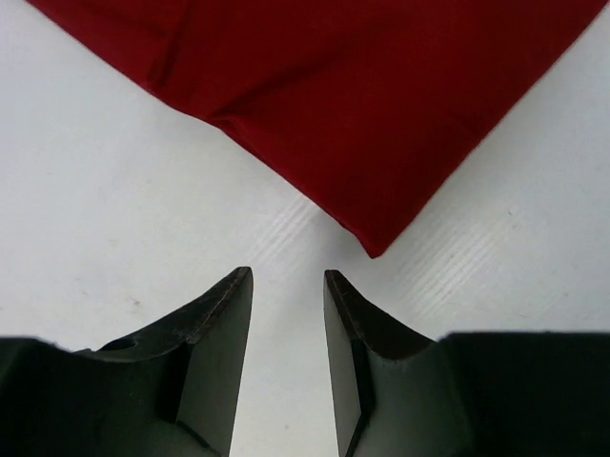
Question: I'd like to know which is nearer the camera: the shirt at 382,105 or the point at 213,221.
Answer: shirt at 382,105

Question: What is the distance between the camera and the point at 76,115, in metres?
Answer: 0.264

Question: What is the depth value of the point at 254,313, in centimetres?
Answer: 26.6

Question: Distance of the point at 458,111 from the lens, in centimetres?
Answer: 21.1

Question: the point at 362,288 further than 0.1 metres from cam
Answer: yes

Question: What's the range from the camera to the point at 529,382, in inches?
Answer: 1.3

